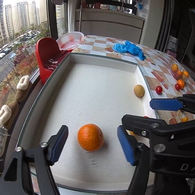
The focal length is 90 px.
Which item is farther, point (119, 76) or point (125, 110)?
point (119, 76)

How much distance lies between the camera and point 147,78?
0.853 ft

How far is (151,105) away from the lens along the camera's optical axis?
0.458ft

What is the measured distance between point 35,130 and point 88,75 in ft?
0.567

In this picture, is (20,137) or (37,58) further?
(37,58)

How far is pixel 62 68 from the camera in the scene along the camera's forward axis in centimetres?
21.6

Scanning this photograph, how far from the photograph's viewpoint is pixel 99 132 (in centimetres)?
10.6

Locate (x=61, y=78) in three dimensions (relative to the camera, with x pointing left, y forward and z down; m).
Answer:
(0.089, 0.213, -0.047)

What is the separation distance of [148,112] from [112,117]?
0.075m

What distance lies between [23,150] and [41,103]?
99 millimetres

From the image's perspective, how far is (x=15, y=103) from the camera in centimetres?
51.2

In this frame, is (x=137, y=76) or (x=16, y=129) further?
(x=16, y=129)

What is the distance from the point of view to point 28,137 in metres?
0.102

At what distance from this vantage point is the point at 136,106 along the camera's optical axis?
18.2cm

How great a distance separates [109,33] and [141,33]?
575 millimetres

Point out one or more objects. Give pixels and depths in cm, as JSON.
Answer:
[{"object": "white tray", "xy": [104, 59], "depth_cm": 25.1}, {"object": "mandarin orange", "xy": [90, 137], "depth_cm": 9.8}]

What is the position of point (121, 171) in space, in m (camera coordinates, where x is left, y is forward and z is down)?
(-0.037, 0.101, 0.107)

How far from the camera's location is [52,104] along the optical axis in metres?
0.163
